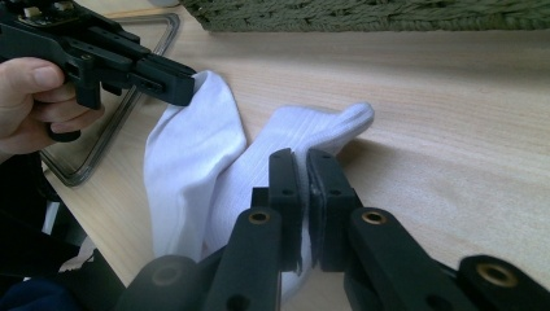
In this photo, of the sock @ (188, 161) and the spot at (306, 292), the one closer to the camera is the spot at (306, 292).
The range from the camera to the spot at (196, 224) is 15.1 centimetres.
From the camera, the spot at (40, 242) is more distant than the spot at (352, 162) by 32.1 centimetres.
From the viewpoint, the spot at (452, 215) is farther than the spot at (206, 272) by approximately 4.2 centimetres.
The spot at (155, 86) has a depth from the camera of 20.2 centimetres.
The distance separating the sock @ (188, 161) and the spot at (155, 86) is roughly 6.2 centimetres.
